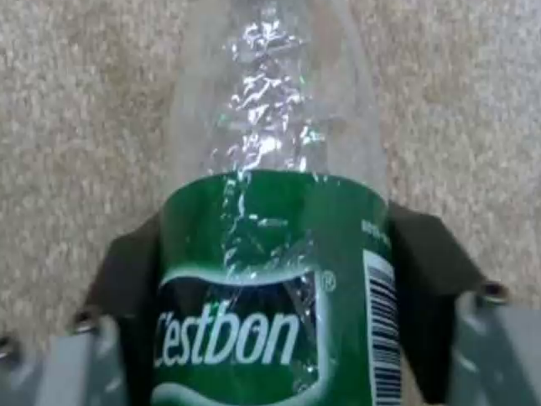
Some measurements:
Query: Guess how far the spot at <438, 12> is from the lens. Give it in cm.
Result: 18.0 centimetres
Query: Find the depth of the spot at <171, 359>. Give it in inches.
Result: 3.3 inches
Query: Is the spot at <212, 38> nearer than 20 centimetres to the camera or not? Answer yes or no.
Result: yes
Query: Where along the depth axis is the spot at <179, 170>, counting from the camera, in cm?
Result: 9.7 centimetres
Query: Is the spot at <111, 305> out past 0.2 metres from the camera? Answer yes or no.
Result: no
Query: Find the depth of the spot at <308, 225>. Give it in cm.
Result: 8.5 centimetres
